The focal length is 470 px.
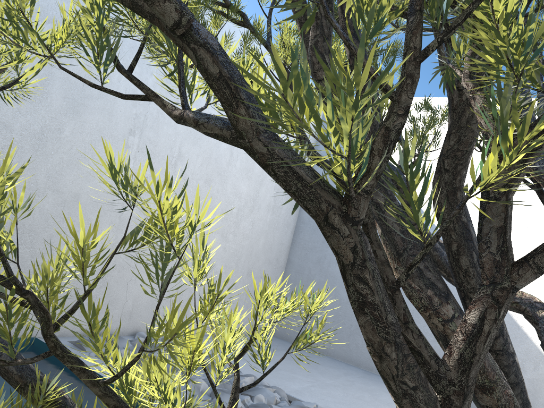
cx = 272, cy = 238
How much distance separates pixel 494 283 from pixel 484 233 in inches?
1.0

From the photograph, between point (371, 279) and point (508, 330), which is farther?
point (508, 330)

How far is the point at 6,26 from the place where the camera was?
0.82 ft

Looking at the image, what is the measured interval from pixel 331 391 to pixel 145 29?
11.3 feet

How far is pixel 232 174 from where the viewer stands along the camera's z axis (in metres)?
4.26

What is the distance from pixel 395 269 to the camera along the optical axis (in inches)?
20.4

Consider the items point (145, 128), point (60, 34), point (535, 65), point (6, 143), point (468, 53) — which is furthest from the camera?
point (145, 128)

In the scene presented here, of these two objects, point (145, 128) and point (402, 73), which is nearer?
point (402, 73)

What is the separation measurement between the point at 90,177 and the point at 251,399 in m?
1.77

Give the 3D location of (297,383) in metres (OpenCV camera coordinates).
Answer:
(0.19, 1.07, 3.46)

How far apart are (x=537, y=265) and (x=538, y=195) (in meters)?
1.13

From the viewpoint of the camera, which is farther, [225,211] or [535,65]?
[225,211]

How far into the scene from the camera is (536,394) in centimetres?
376

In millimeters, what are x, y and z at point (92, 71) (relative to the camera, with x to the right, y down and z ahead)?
(-1146, -1065, 3002)

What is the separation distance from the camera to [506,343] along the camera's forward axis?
516mm

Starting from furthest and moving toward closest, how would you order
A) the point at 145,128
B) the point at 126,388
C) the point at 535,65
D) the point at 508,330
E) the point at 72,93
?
the point at 508,330
the point at 145,128
the point at 72,93
the point at 126,388
the point at 535,65

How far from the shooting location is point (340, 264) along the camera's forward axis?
0.73 ft

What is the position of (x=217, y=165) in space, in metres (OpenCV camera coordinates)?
(-0.47, -0.63, 4.08)

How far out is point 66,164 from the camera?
2974 millimetres

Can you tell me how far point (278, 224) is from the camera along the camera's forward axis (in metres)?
4.99

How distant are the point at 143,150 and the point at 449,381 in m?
3.43

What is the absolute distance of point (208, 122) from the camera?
0.77 ft

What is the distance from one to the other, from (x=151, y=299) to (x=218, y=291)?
139 inches
